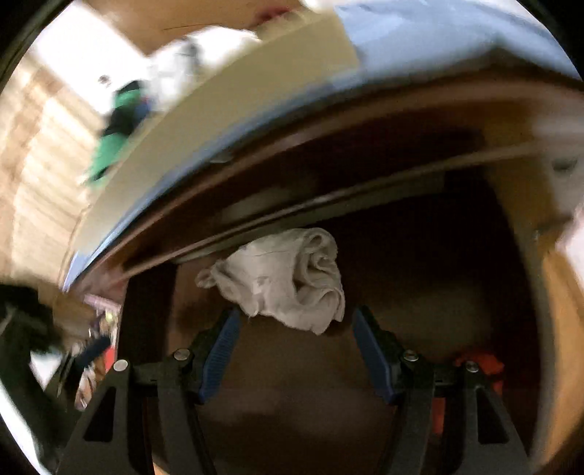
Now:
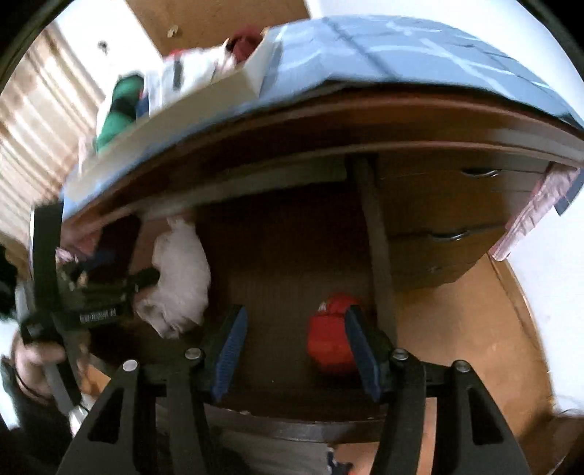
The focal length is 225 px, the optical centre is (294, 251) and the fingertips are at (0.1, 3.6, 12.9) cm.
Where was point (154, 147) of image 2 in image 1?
[173, 173]
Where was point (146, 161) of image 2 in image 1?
[165, 194]
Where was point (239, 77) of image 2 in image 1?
[325, 28]
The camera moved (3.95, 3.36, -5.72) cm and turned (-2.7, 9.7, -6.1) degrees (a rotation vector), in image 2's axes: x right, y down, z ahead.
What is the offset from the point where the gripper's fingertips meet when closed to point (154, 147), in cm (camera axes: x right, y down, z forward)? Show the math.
Same point in image 1: (173, 173)
Lens distortion: too large to triangulate
Depth by eye: about 15.2 cm
Right of the camera: about -12.1 cm
Down from the camera: about -9.0 cm
Offset = (right, down, depth) - fingertips = (-12.1, -9.0, 15.2) - (0.1, 3.6, 12.9) = (-12.2, -12.6, 2.3) cm
Between the fingers? no
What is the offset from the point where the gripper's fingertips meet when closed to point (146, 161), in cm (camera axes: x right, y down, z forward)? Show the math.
Same point in image 1: (165, 194)
Lens distortion: too large to triangulate
Depth by eye: about 14.9 cm
Right of the camera: about -12.5 cm
Down from the camera: about -7.6 cm
Offset = (right, down, depth) - fingertips = (-12.5, -7.6, 14.9) - (0.1, 3.6, 12.9) = (-12.6, -11.2, 2.0) cm
Between the fingers? no
